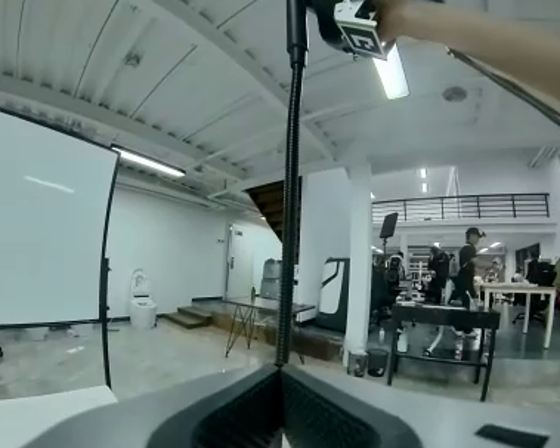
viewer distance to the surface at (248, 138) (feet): 9.3
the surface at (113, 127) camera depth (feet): 7.6
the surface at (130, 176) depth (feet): 12.0
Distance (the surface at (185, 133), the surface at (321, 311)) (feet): 10.9
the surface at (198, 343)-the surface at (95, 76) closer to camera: surface at (95, 76)
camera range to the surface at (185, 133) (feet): 9.7
